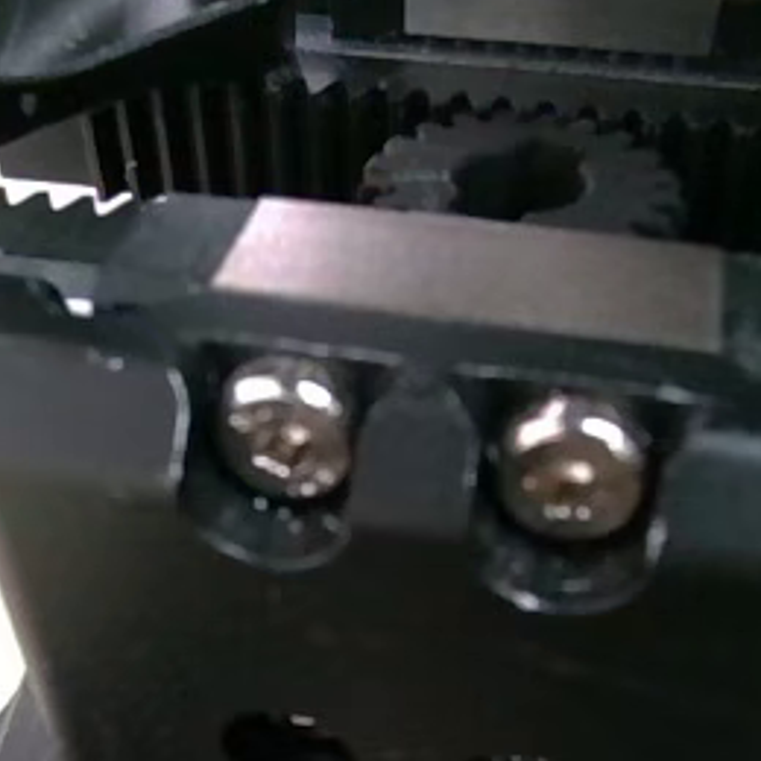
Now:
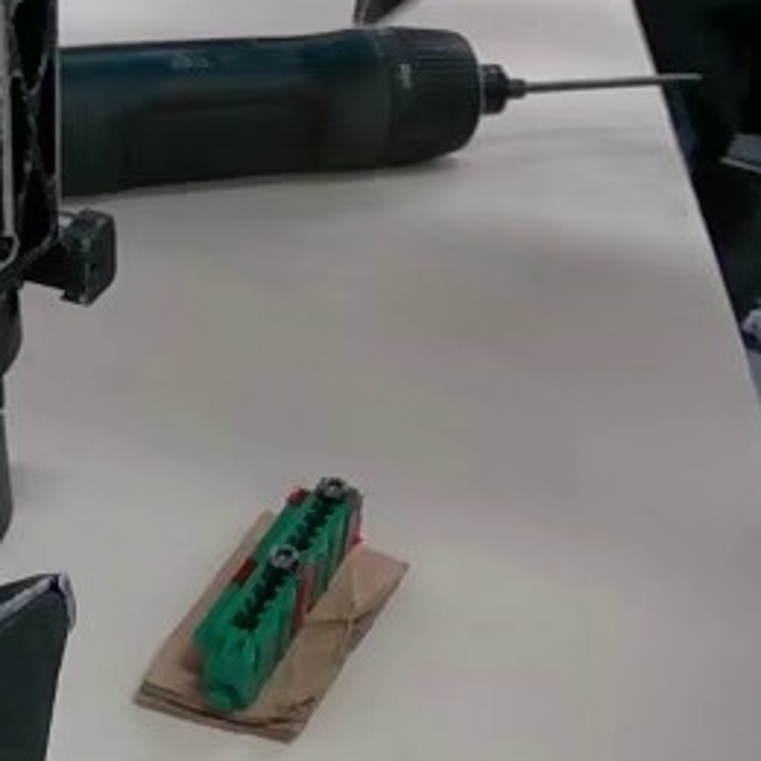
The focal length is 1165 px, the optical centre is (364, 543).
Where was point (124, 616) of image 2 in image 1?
out of view
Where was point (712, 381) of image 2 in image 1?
out of view
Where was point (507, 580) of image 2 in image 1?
out of view
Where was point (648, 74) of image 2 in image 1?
out of view
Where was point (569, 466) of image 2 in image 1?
out of view
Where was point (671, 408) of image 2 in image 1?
out of view
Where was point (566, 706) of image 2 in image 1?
out of view
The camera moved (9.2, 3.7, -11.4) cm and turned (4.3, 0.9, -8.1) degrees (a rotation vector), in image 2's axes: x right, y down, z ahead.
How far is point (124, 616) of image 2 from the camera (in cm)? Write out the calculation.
Same point in image 1: out of view, so can't triangulate
Estimated depth ≈ 20.4 cm
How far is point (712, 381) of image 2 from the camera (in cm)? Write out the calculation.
Same point in image 1: out of view, so can't triangulate
Estimated depth ≈ 28.6 cm
